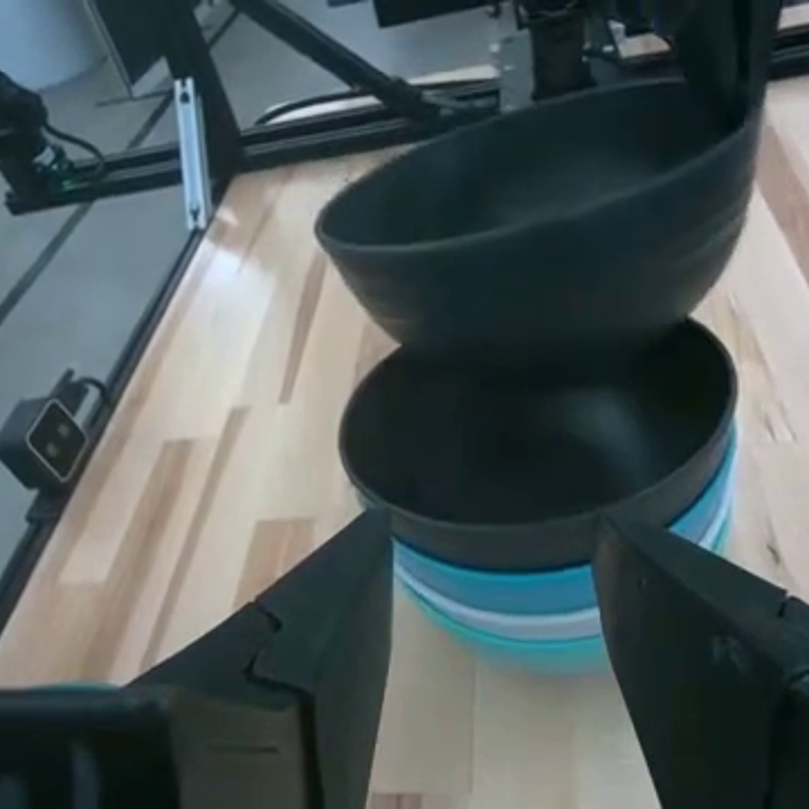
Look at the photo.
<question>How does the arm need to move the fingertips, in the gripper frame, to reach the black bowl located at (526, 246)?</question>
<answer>right: 1.7 centimeters, up: 2.7 centimeters, forward: 10.3 centimeters</answer>
